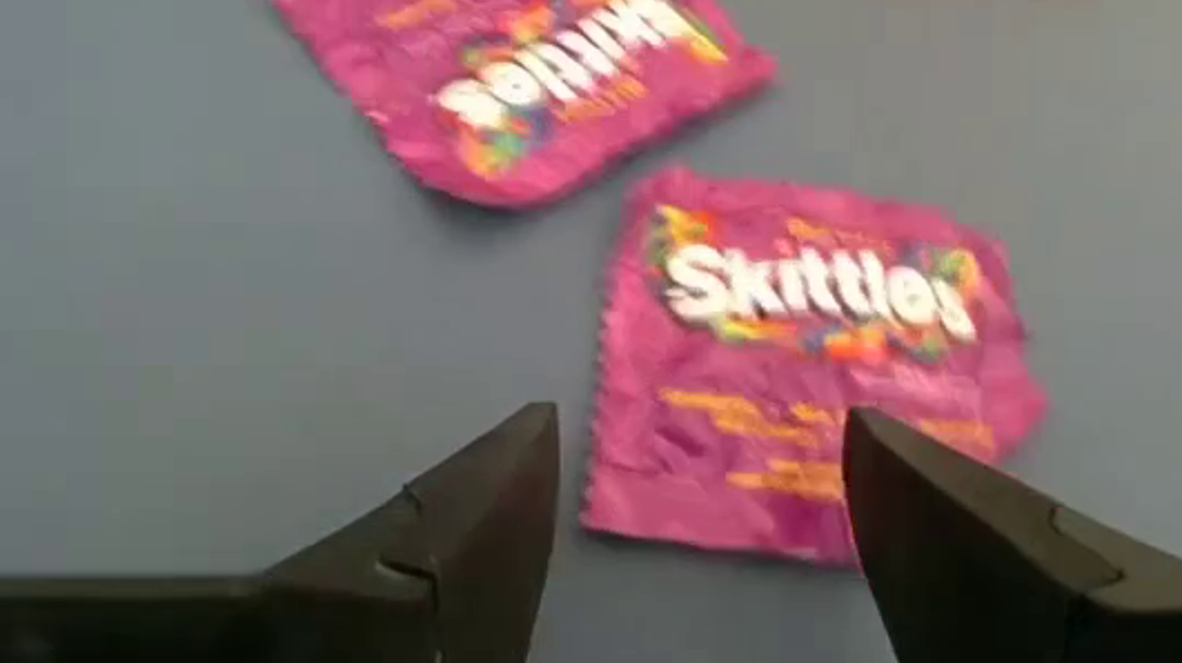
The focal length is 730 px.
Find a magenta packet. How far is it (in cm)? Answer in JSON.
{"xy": [811, 301], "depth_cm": 13.2}
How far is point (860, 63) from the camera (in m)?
0.171
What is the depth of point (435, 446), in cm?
11.2
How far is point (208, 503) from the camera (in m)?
0.102
